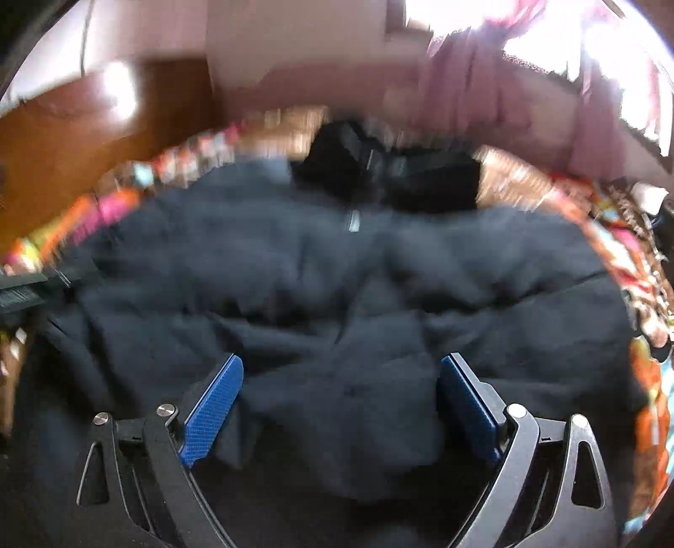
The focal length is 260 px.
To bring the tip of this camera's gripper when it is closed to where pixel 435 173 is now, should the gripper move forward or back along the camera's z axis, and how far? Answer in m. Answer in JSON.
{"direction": "forward", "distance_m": 0.132}

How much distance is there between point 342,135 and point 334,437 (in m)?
0.293

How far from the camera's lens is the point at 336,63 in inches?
31.00

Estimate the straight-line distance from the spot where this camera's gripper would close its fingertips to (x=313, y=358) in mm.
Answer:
17

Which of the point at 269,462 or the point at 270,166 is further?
the point at 270,166

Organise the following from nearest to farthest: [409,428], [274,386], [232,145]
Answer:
[409,428], [274,386], [232,145]

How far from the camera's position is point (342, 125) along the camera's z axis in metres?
0.271

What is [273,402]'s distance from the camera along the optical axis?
116mm

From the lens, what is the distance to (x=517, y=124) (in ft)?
2.217

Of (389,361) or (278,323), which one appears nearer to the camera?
(389,361)

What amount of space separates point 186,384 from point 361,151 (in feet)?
0.936

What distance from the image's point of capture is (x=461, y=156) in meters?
0.251

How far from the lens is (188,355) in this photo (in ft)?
0.431

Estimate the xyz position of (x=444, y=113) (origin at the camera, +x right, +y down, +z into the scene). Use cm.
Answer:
(38.8, -62.7, 73.9)

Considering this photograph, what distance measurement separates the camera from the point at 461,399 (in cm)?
8.9

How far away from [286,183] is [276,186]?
14 millimetres

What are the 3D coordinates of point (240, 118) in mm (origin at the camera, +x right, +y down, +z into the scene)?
(-499, -841, 1050)

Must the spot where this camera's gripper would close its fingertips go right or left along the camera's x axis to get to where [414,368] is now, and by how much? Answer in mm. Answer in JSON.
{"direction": "right", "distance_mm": 39}

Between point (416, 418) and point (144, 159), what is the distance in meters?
1.113

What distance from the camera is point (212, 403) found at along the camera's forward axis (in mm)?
83

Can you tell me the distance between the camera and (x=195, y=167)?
1.748ft

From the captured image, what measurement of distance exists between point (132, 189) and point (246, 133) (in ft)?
1.326

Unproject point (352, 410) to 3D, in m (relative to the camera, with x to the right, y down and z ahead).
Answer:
(0.007, 0.060, 0.113)

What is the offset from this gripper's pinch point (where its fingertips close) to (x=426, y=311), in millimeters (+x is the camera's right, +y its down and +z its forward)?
(54, -20, 25)

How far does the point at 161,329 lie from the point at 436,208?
286 millimetres

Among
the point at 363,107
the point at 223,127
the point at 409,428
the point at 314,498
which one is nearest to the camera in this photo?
the point at 314,498

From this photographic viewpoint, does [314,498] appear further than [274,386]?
No
